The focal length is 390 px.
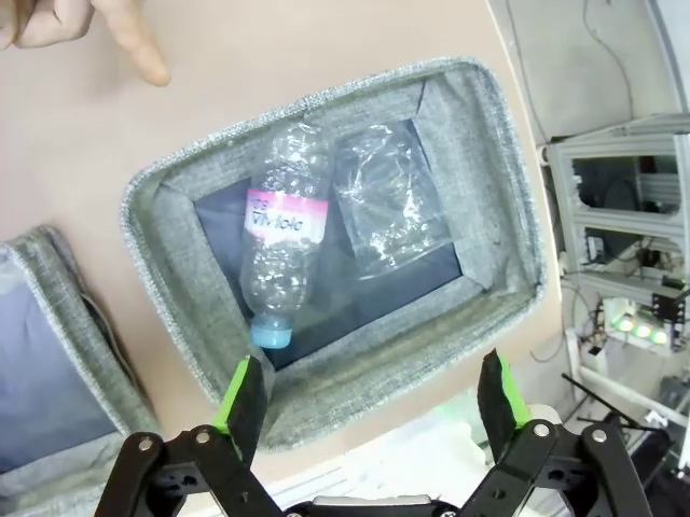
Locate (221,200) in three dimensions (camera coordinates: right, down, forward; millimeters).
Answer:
(-99, -50, 293)

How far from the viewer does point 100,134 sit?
0.853 feet

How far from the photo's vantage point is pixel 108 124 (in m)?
0.261

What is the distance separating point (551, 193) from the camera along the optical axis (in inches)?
58.68

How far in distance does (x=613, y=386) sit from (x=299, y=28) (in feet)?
6.014

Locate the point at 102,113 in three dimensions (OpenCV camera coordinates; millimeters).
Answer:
(-199, -122, 257)

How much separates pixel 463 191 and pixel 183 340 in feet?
0.884

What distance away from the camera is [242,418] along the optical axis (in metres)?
0.110

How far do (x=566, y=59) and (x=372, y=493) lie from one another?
1868 millimetres

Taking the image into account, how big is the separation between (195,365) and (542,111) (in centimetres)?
168.6

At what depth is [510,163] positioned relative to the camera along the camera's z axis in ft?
0.958

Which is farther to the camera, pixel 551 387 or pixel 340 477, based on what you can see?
pixel 551 387

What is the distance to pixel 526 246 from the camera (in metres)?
0.321

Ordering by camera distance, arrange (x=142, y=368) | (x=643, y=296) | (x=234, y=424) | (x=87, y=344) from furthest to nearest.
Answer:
1. (x=643, y=296)
2. (x=142, y=368)
3. (x=87, y=344)
4. (x=234, y=424)

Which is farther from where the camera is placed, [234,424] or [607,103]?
[607,103]

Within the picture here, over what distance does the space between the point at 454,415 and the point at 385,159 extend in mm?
424

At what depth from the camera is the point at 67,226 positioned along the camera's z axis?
0.864ft

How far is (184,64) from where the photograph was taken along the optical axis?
27.1 cm

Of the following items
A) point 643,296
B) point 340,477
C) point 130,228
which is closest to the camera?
point 130,228

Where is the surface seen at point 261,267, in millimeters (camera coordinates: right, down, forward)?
(-62, 2, 273)

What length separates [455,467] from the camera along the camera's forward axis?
0.456m

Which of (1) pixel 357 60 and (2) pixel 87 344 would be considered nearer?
(2) pixel 87 344

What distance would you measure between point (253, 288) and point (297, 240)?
0.160 feet
